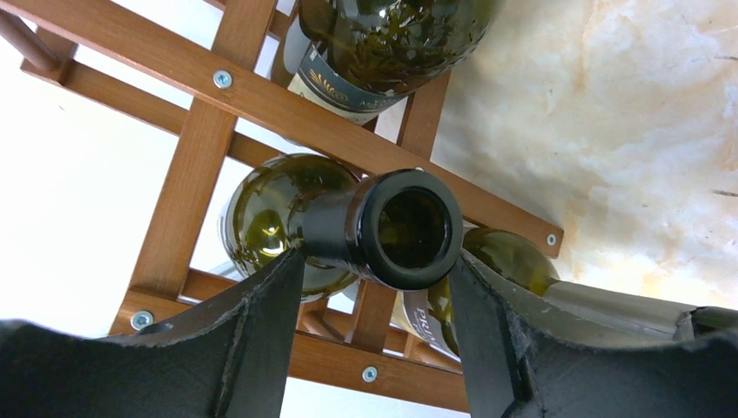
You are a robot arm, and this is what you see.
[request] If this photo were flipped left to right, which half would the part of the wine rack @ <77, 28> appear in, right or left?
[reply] right
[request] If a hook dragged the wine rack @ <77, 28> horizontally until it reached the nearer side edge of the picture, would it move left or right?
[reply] left
